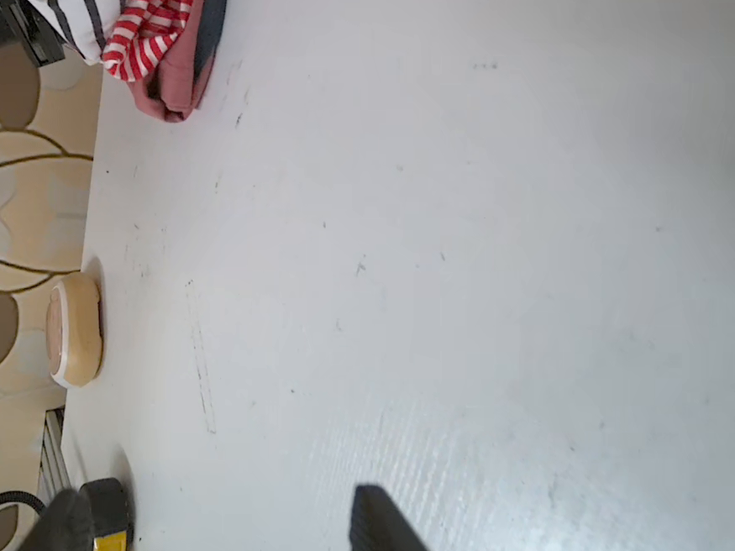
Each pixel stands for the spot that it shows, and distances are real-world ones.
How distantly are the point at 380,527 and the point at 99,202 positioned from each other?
527 mm

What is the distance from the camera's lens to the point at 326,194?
23.9 cm

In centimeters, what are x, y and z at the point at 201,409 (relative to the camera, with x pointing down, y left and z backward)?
(7.7, 10.2, -34.3)

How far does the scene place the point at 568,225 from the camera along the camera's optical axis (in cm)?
16.7

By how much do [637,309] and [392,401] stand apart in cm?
8.6

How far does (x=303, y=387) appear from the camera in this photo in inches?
10.05

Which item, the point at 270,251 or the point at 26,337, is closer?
the point at 270,251

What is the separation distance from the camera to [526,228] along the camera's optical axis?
17.5cm

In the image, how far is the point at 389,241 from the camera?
0.213 m

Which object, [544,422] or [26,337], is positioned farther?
[26,337]

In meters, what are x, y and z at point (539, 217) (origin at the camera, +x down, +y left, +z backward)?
(-0.016, -0.044, -0.172)

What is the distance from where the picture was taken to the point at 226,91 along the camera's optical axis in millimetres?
309

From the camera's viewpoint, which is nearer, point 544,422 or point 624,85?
point 624,85

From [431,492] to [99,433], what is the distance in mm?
425

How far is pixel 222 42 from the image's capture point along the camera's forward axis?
1.021 ft

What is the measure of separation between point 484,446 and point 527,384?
2.4cm

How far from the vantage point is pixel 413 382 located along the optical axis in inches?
8.19

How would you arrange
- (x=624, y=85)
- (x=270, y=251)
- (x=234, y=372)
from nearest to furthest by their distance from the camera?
(x=624, y=85)
(x=270, y=251)
(x=234, y=372)

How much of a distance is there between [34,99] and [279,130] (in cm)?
46.0

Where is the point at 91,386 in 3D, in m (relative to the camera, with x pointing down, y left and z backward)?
(0.109, 0.279, -0.542)

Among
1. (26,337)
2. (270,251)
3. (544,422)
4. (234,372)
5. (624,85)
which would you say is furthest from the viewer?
(26,337)

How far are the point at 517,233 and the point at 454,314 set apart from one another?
0.032 meters

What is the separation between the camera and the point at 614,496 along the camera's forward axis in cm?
16.4
